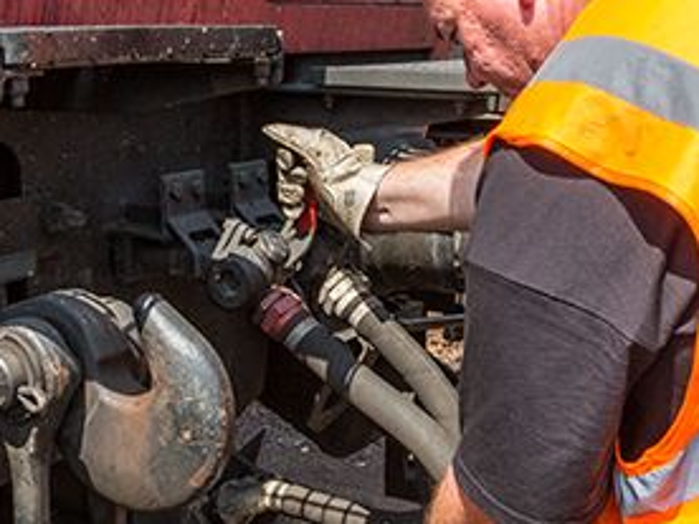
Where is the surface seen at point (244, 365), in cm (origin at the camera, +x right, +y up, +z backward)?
(-21, -20, -290)

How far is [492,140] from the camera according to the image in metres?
1.56

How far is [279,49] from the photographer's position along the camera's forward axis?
2369 mm

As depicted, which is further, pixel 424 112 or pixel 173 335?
pixel 424 112

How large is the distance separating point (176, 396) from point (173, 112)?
2.77ft

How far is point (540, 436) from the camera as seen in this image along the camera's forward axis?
4.89 feet

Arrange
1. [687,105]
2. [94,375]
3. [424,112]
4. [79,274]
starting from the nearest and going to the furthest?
[687,105]
[94,375]
[79,274]
[424,112]

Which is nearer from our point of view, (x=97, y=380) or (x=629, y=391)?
(x=629, y=391)

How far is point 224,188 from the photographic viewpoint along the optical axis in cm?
273

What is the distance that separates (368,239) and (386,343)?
24cm

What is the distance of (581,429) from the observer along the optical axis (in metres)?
1.47

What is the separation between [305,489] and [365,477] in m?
2.60

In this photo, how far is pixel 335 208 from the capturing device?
8.60 feet

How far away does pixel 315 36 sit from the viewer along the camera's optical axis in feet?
9.18

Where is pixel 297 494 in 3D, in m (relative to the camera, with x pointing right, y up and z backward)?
(-0.09, -0.39, -2.51)

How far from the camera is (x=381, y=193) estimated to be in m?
2.61

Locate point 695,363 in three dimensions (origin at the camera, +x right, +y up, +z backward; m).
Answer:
(0.35, -0.10, -1.50)

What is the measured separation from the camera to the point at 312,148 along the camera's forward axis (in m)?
2.63

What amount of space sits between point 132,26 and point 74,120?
34cm

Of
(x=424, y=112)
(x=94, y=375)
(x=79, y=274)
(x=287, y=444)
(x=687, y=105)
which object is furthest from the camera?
(x=287, y=444)

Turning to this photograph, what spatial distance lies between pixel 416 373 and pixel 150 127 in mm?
651

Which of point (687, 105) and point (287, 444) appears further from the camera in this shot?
point (287, 444)

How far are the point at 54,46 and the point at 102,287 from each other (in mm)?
707
